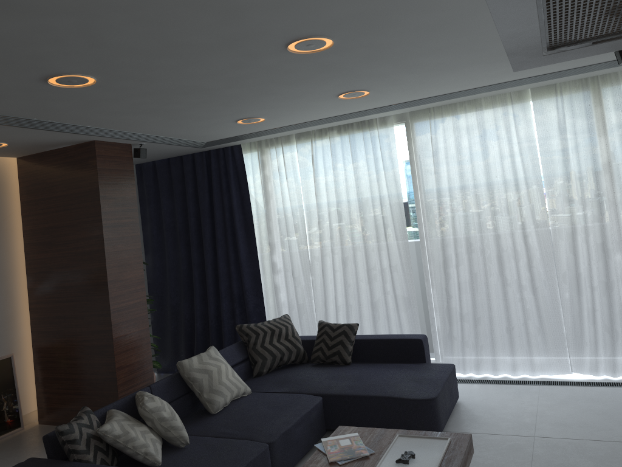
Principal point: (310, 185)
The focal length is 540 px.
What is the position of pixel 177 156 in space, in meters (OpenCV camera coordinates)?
(-1.60, -0.35, 6.43)

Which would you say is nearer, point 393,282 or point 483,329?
point 483,329

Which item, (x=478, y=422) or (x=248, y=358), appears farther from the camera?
(x=248, y=358)

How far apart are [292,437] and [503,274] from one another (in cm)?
245

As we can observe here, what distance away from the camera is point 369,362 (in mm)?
4767

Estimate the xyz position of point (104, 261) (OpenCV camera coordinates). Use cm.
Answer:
(-182, 67, 474)

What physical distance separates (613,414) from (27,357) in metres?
5.09

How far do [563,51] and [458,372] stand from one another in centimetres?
493

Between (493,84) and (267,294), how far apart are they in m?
3.26

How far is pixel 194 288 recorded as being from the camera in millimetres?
6272

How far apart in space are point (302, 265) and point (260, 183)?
1053 millimetres

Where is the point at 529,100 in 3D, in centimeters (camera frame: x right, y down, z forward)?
(197, -77, 484)

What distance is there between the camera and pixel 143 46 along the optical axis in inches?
102

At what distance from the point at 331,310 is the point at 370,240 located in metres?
0.87

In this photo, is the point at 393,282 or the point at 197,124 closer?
the point at 197,124

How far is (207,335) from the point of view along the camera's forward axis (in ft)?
20.7

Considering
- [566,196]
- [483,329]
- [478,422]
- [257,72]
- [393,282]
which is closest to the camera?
[257,72]

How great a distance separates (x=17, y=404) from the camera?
16.4 feet

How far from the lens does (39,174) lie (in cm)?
510

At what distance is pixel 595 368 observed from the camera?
458 cm

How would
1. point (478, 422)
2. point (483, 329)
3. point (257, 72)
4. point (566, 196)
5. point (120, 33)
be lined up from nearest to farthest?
1. point (120, 33)
2. point (257, 72)
3. point (478, 422)
4. point (566, 196)
5. point (483, 329)

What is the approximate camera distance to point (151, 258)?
657 cm

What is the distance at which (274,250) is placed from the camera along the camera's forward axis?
234 inches
